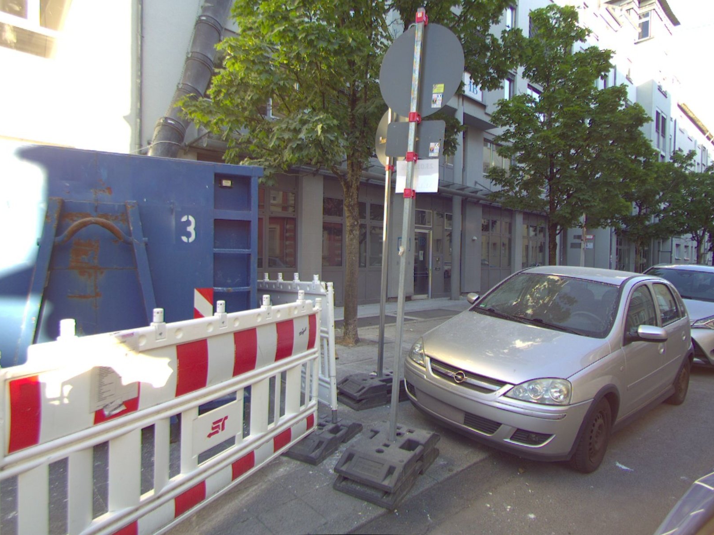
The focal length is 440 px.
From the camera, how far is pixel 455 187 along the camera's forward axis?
48.0 feet

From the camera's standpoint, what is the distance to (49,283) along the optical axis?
9.71 ft

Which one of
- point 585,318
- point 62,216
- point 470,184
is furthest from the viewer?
point 470,184

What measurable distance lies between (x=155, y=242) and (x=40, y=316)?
2.82ft

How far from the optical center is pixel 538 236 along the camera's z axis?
810 inches

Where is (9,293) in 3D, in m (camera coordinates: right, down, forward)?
(-2.28, 0.17, 2.90)

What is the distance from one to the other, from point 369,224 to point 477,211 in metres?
5.61

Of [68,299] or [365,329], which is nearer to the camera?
[68,299]

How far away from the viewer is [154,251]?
3.33 metres

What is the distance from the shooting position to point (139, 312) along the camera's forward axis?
3.29 meters

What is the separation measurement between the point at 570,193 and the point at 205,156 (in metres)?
9.10

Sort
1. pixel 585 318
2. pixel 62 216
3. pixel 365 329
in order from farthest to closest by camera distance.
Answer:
pixel 365 329 → pixel 585 318 → pixel 62 216

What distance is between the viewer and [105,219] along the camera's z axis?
2.91 meters

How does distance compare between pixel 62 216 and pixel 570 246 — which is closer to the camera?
pixel 62 216

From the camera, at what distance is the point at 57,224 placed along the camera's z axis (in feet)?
9.60

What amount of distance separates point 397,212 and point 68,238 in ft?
37.2

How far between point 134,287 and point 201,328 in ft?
17.1

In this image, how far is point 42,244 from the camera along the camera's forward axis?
9.30ft

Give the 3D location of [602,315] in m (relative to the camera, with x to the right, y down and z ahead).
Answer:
(2.13, 0.40, 3.86)

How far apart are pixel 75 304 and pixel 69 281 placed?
0.52ft

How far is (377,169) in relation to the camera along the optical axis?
43.9 ft

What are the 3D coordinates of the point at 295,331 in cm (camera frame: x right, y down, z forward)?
(-109, 111, 795)

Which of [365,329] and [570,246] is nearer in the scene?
[365,329]
